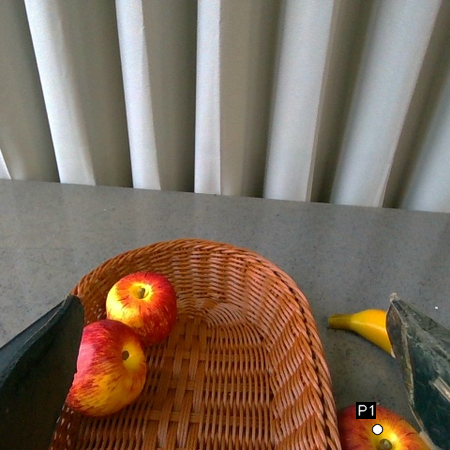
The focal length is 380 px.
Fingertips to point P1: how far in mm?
231 millimetres
